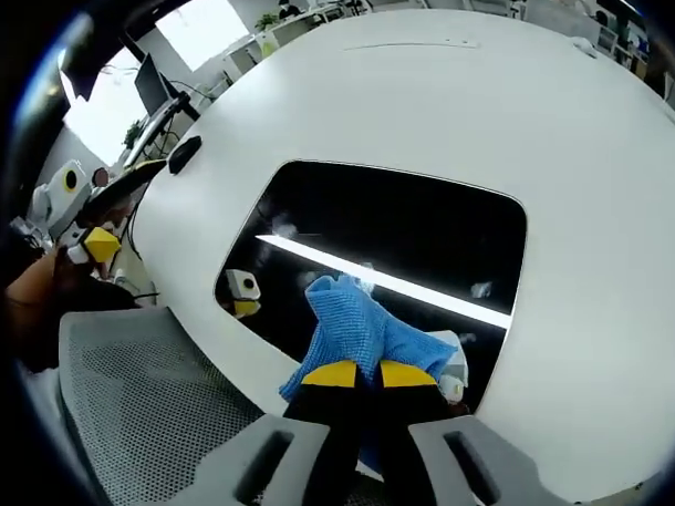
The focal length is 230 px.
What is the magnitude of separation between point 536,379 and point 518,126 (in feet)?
0.730

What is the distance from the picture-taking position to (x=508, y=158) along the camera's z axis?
0.476ft

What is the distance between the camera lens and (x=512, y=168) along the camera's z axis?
140mm

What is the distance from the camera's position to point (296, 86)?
34.7 centimetres

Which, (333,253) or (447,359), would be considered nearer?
(447,359)

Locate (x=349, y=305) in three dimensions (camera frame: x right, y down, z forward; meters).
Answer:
(0.005, 0.024, 0.107)

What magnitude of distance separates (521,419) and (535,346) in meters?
0.047

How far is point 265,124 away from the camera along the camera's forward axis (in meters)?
0.311

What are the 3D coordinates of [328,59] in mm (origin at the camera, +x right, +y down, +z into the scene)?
(-30, -421, 378)

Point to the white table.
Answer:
(588, 154)

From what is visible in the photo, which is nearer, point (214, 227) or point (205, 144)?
point (214, 227)

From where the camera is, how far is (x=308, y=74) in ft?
1.184

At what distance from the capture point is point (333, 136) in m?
0.230

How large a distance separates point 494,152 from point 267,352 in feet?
0.805

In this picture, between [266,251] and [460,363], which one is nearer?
[460,363]

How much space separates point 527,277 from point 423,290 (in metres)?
0.070

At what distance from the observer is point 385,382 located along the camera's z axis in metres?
0.078

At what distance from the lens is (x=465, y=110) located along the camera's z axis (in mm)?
184
